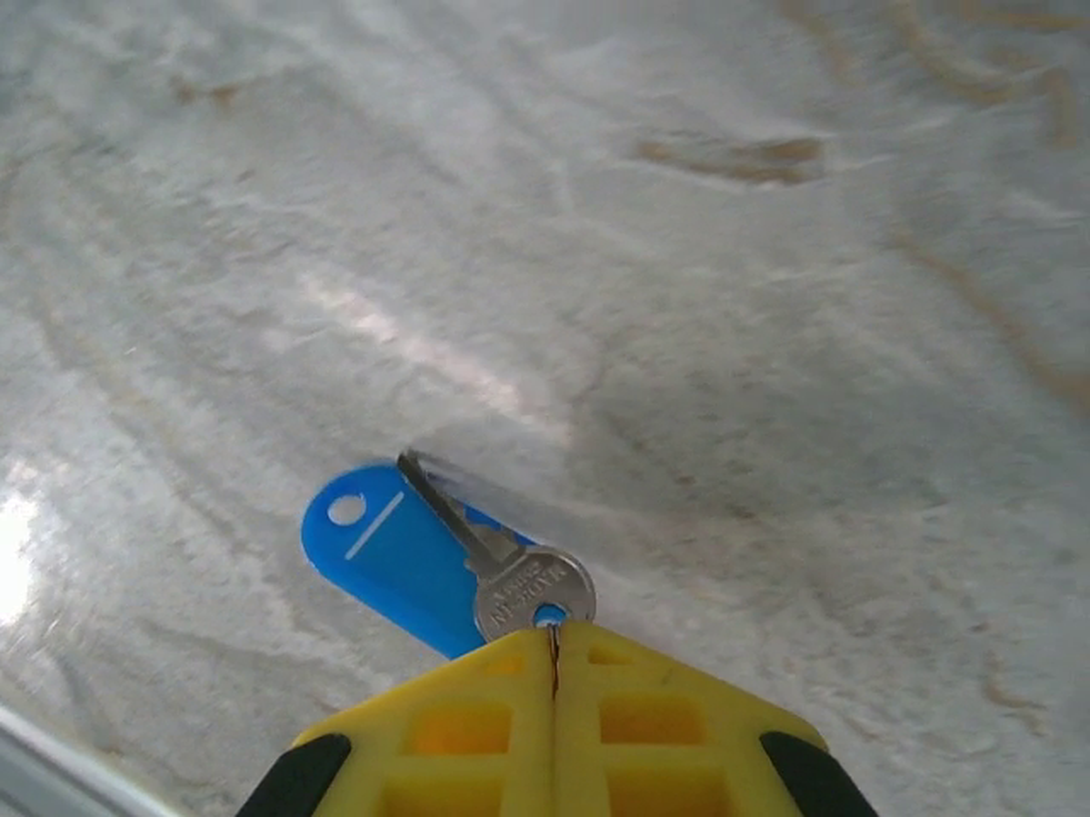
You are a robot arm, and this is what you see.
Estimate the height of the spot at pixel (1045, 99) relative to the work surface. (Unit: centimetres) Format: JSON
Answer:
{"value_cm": 0.0}
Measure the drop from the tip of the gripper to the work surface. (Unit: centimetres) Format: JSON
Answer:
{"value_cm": 2.1}
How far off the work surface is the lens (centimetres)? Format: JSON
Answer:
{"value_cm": 9.4}
